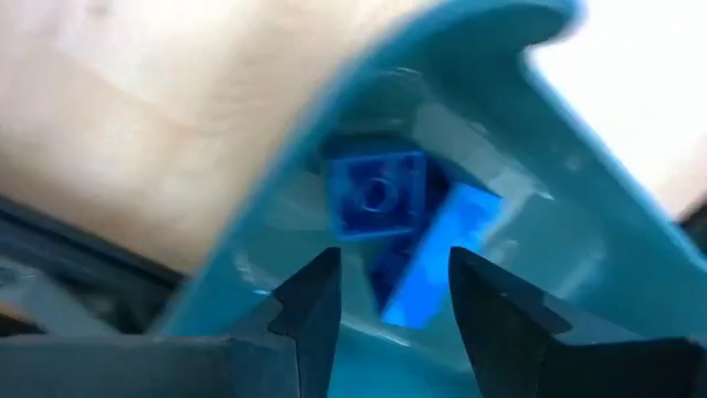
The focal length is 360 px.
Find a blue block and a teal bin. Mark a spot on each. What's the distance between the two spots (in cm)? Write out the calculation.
Blue block: pixel (373, 166), depth ≈ 13.5 cm
Teal bin: pixel (447, 87), depth ≈ 14.4 cm
Difference across the image ≈ 4.5 cm
Depth difference = 14.4 − 13.5 = 0.9 cm
Total distance = √(difference across the image² + depth difference²) = √(4.5² + 0.9²) = 4.6 cm
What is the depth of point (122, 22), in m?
0.111
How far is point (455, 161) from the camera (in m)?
0.160
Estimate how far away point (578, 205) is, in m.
0.186
